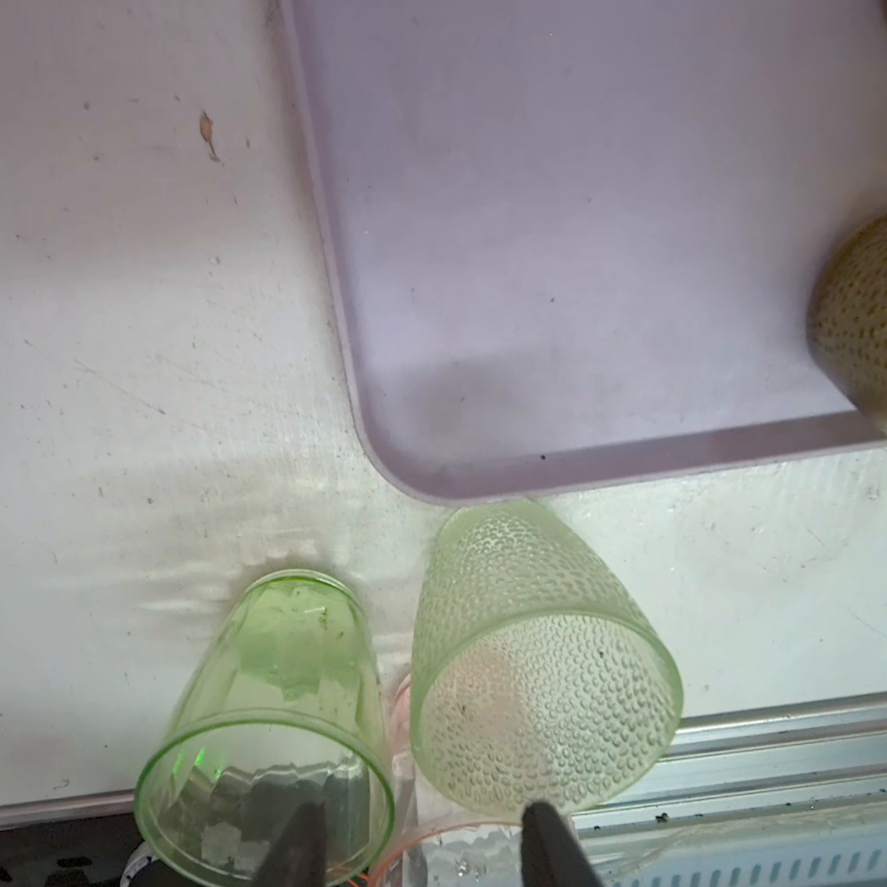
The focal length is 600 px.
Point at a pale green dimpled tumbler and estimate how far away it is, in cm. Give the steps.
Location: (515, 598)
Edge pixels: (413, 661), (669, 655)
Size in the image = √((669 - 413)² + (661 - 655)²) = 256 px
Actual size ≈ 6.5 cm
Depth = focal length × actual size / size in the image = 600 × 6.5 / 256 = 15.2 cm
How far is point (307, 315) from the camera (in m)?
0.185
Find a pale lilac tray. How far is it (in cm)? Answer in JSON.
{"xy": [598, 162], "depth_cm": 16.8}
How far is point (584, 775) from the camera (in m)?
0.171
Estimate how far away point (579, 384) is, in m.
0.197
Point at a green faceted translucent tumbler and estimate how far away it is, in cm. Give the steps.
Location: (284, 702)
Edge pixels: (165, 738), (382, 722)
Size in the image = √((382 - 165)² + (738 - 722)²) = 218 px
Actual size ≈ 5.9 cm
Depth = focal length × actual size / size in the image = 600 × 5.9 / 218 = 16.2 cm
